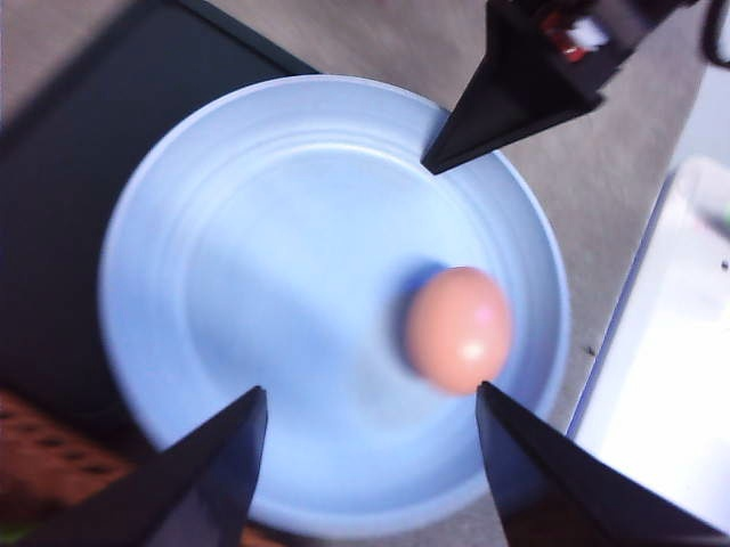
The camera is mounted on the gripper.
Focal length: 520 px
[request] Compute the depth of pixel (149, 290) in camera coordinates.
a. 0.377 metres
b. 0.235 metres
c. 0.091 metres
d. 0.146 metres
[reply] b. 0.235 metres
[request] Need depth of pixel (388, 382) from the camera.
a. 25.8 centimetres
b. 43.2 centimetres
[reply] a. 25.8 centimetres
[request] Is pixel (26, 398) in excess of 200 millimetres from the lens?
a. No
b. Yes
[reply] b. Yes
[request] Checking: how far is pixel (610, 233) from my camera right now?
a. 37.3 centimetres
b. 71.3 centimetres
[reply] a. 37.3 centimetres
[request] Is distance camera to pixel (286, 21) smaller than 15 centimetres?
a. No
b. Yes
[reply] a. No
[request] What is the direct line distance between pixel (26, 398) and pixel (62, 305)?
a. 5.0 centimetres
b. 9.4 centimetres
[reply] a. 5.0 centimetres
